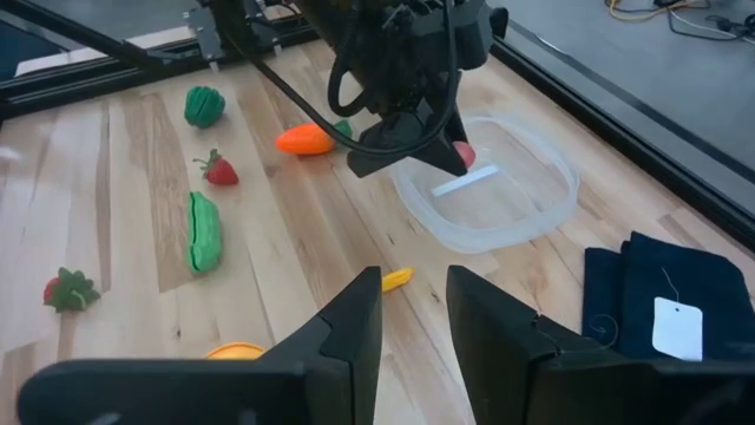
would the gripper's fingertips end up beyond the carrot after going 20 centimetres forward? True or false?
false
Hey, the gripper's getting a bit close to the white label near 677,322 — which way should it scoot sideways to line up?
right
With respect to the picture, does the carrot head down or up to reach the white label?
down
Is the carrot to the right of the robot's fingers? True or false?
false
Relative to the red strawberry near 221,176, which way is the white label in the photo: right or left?
right
fingertips past the white label after moving the gripper 8 centimetres forward? True or false?
false
